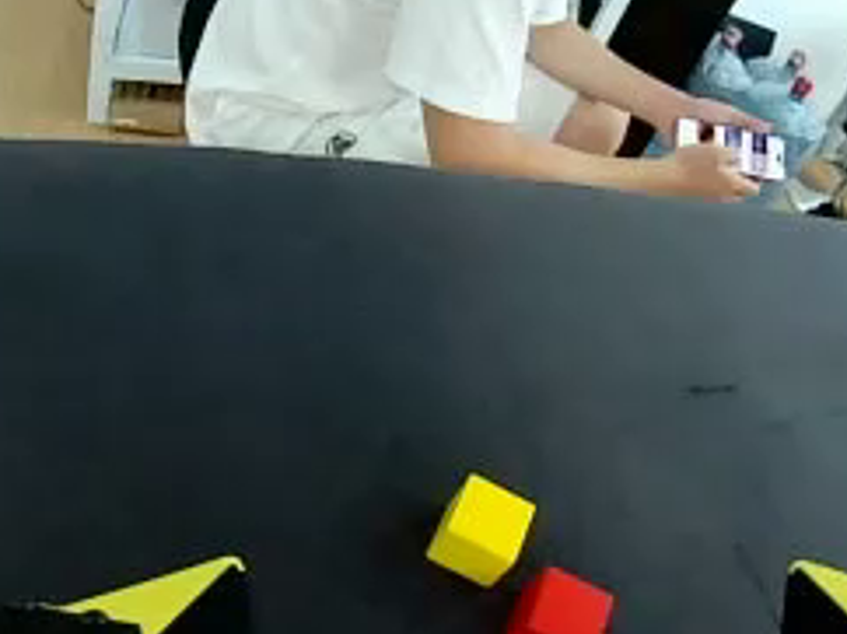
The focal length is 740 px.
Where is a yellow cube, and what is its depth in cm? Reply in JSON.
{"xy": [484, 530], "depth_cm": 28.2}
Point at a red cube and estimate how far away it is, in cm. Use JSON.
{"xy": [561, 611], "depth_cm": 27.0}
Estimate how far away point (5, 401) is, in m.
0.253
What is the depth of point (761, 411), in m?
0.450
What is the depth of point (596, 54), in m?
1.051
